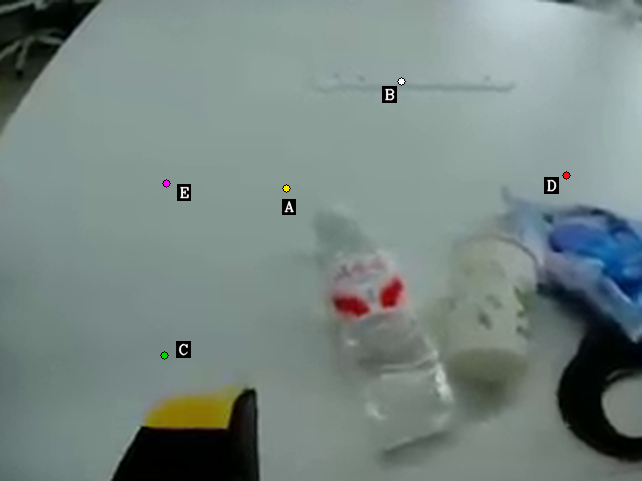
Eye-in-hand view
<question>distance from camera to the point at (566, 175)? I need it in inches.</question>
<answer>18.4</answer>
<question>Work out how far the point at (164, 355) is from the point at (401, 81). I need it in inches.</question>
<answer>18.9</answer>
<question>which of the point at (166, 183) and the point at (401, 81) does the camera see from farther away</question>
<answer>point at (401, 81)</answer>
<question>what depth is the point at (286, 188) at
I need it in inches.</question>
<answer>17.2</answer>
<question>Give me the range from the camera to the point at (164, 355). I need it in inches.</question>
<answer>12.1</answer>
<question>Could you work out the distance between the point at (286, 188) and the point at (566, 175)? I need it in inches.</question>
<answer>12.4</answer>
